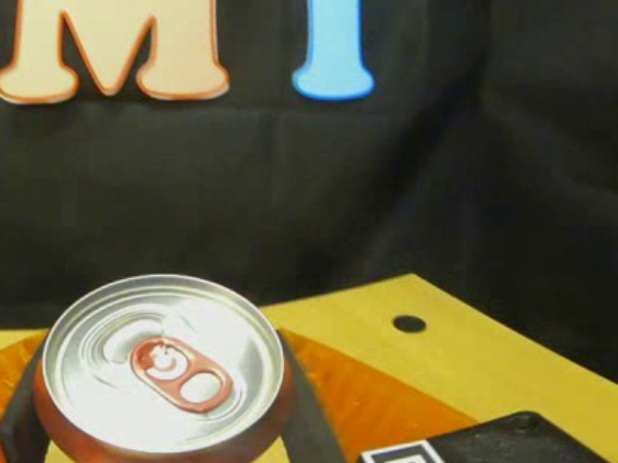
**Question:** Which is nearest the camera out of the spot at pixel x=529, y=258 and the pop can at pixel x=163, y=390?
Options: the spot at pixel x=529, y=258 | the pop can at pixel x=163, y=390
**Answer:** the pop can at pixel x=163, y=390

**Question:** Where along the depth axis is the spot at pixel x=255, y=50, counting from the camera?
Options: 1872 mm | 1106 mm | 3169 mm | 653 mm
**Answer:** 653 mm

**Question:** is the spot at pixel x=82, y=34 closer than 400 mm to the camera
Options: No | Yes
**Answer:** No

